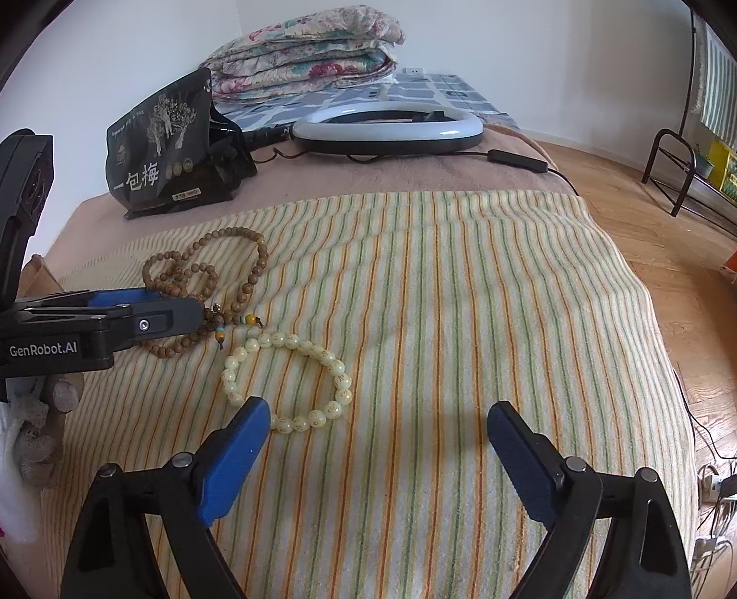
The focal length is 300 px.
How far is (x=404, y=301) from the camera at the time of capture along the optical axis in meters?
0.155

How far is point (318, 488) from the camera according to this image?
0.100 metres

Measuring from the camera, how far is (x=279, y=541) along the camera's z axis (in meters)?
0.085

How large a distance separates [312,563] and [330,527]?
0.060 feet

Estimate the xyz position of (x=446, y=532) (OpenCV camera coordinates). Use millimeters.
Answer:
(29, 88, 84)

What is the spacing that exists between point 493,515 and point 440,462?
0.107ft

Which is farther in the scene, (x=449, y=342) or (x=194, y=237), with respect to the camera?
(x=194, y=237)

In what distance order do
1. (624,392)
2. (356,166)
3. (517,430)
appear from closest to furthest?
(517,430) → (624,392) → (356,166)

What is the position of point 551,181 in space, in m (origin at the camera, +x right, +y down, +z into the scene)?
(0.192, -0.129, 0.252)

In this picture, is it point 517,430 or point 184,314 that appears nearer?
point 517,430

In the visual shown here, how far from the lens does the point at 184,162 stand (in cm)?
24.7

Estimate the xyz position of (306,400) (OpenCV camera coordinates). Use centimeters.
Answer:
(-2.8, 4.5, 12.6)

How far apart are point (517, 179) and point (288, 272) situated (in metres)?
0.232

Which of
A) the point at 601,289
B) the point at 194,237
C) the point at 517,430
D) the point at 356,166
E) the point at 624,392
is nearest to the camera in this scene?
the point at 517,430

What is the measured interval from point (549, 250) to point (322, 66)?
0.995 m

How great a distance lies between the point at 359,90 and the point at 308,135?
613 mm

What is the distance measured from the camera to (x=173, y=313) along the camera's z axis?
125mm

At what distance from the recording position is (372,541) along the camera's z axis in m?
0.084

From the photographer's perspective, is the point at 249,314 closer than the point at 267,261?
Yes

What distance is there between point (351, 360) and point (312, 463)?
2.02 inches

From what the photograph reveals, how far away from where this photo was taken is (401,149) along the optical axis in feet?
0.894

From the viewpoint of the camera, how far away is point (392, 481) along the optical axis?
10.0 cm

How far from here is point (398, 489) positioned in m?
0.097
